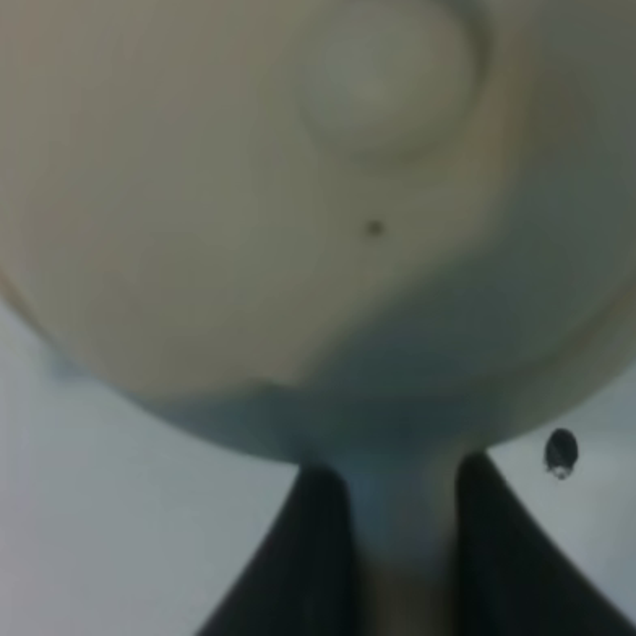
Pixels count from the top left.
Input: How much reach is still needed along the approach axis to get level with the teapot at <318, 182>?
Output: about 0.047 metres
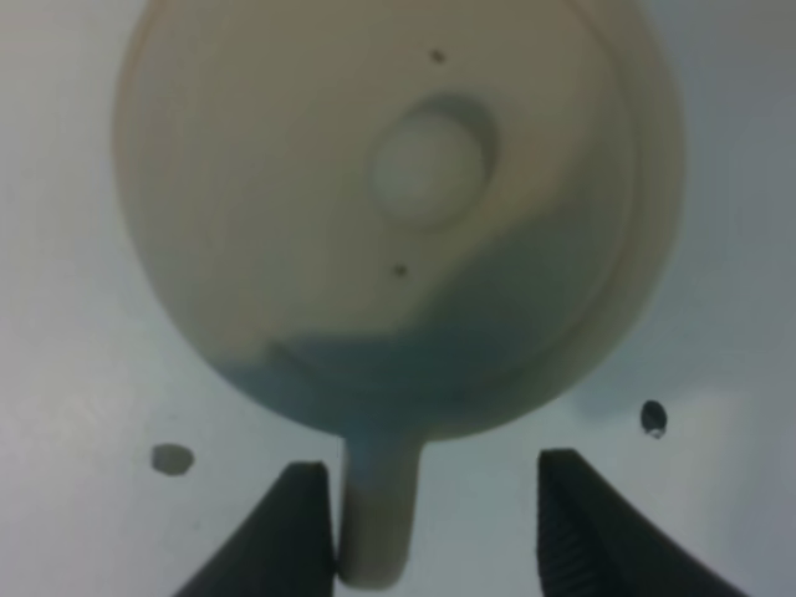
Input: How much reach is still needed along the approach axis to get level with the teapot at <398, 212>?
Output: about 0.054 metres
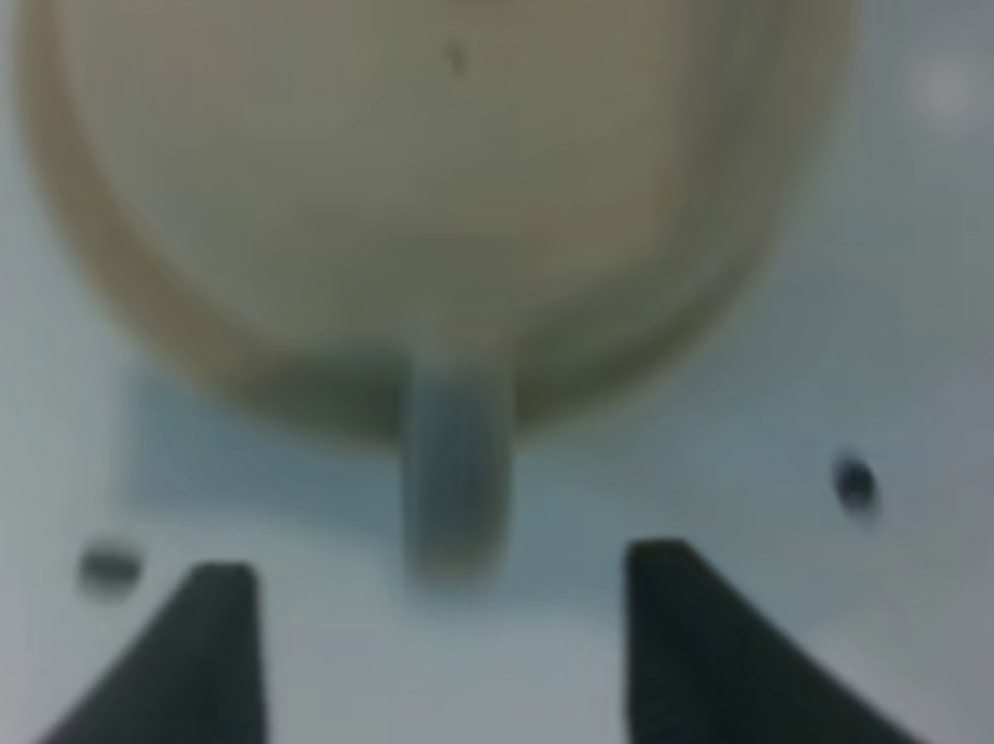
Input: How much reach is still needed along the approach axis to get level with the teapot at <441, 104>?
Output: about 0.094 metres
